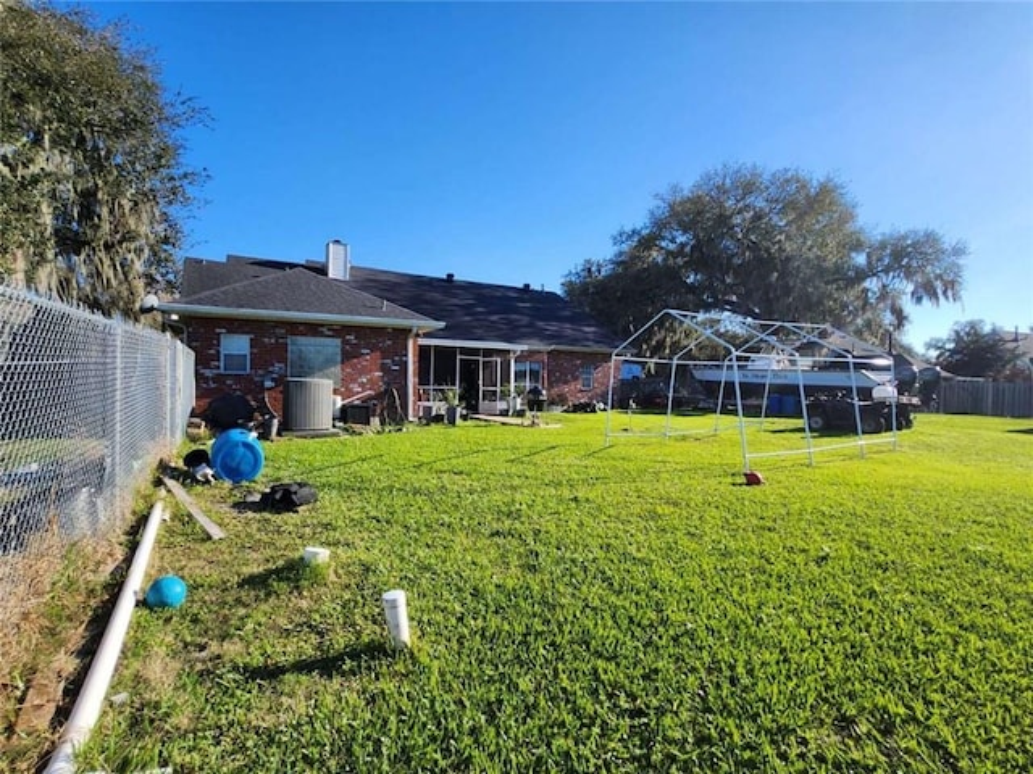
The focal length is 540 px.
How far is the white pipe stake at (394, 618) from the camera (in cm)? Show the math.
Edges: (393, 589), (399, 648)
Physical size ≈ 29.7 cm
Size in pixels = √((399 - 393)² + (648 - 589)²) = 59 px
Depth = focal length · physical size / size in pixels = 540 · 29.7 / 59 = 271.8 cm
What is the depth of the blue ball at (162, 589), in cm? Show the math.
Edges: (144, 594), (187, 594)
Physical size ≈ 25.6 cm
Size in pixels = 187 - 144 = 43 px
Depth = focal length · physical size / size in pixels = 540 · 25.6 / 43 = 321.5 cm
